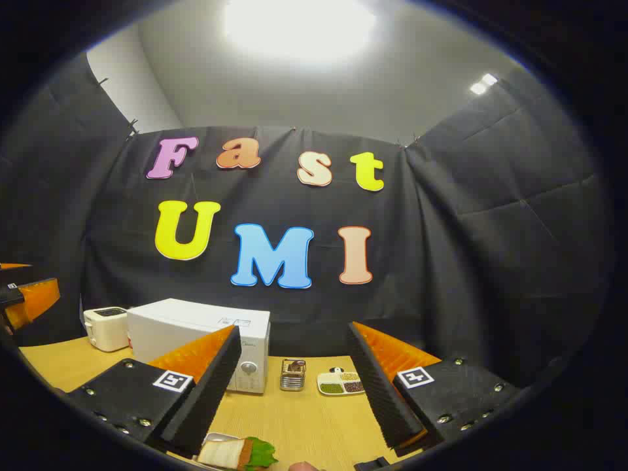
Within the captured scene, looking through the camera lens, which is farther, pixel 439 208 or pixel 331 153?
pixel 331 153

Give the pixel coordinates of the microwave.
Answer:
(198, 333)

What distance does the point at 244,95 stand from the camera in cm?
180.6

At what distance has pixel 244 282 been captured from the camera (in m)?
0.82

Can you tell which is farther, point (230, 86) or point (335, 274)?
point (230, 86)

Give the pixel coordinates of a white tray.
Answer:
[218,437]

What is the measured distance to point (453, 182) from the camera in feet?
2.63

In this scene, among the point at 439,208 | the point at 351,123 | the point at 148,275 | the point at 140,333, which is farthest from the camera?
the point at 351,123

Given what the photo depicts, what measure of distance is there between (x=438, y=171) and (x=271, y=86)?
6.713ft

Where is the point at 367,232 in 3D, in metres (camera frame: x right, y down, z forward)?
(0.265, -0.017, 1.002)

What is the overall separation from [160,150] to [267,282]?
1.07 metres

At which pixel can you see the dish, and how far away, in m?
(341, 383), 0.508 m

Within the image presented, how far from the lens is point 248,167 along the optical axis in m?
0.98

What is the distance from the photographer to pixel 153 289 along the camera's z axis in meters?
0.71

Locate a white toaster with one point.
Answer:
(106,327)

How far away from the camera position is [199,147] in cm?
95.8

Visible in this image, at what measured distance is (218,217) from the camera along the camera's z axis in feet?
2.87

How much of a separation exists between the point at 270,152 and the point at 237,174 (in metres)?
0.24

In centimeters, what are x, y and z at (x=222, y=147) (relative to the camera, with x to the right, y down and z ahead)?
(-49.3, -56.2, 98.9)

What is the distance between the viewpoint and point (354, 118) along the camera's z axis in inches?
88.13

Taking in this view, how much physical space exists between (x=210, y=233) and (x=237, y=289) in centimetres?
30.6

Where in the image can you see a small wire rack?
[293,374]
